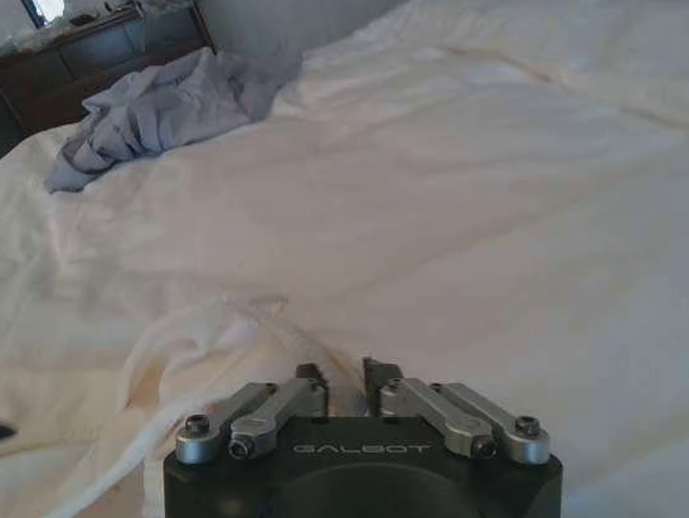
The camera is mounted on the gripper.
Ranking the spot at column 299, row 64 and the spot at column 272, row 213 by distance from the camera, which comes out farther? The spot at column 299, row 64.
Out of the spot at column 38, row 357 and the spot at column 93, row 211, which one is the farther away? The spot at column 93, row 211.
Estimate the distance between the camera and the spot at column 635, row 148. Report lengths in mm. 408mm.
